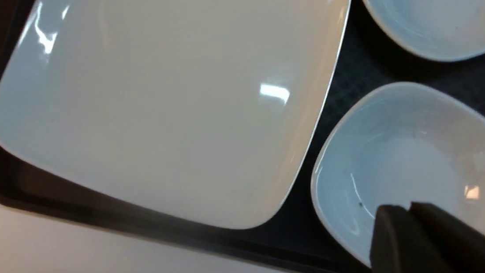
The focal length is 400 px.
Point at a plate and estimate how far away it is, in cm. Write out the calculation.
Position in the image: (171, 87)
Edge pixels: (26, 21), (322, 107)
Size in pixels = √((322 − 26)² + (107 − 21)²) = 308 px
Physical size ≈ 24.9 cm
Depth = focal length × physical size ÷ size in pixels = 400 × 24.9 ÷ 308 = 32.3 cm
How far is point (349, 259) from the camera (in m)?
0.290
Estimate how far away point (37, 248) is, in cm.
31.5
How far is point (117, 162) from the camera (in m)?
0.314
